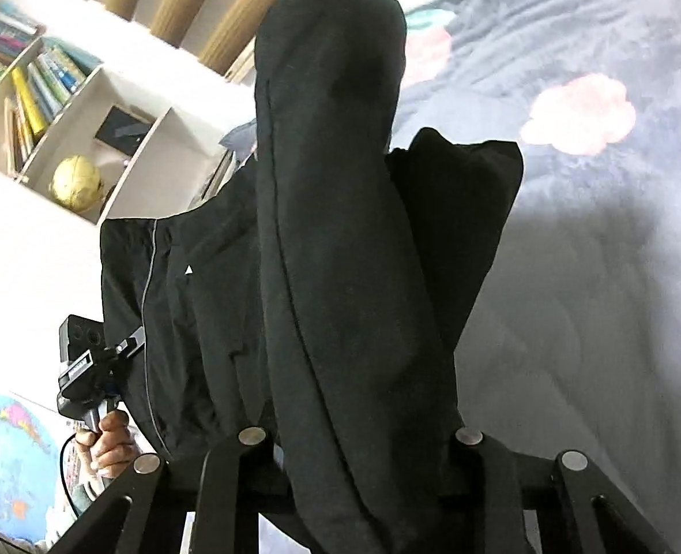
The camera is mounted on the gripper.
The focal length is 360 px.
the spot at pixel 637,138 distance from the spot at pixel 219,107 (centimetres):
129
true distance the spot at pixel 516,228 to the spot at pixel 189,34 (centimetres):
106
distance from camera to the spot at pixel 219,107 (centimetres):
117
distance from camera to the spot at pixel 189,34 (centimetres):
83
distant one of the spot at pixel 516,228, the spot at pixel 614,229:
spot at pixel 516,228
